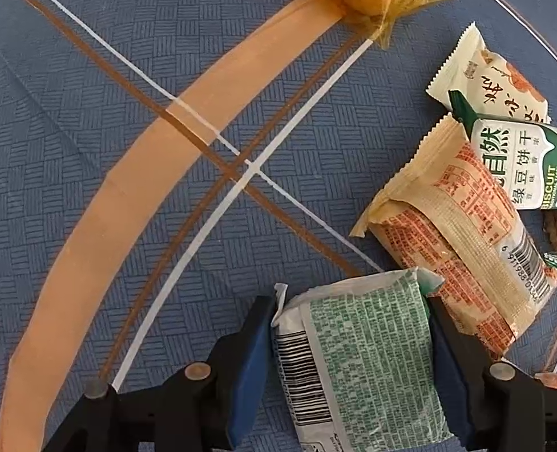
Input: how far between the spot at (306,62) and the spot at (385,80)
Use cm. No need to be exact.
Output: ~4 cm
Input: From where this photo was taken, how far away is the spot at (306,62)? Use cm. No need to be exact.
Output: ~15 cm
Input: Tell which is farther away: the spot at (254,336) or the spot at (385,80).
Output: the spot at (385,80)
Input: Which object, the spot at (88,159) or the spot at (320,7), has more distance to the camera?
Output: the spot at (320,7)
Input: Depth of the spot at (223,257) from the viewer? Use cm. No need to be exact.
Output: ~13 cm
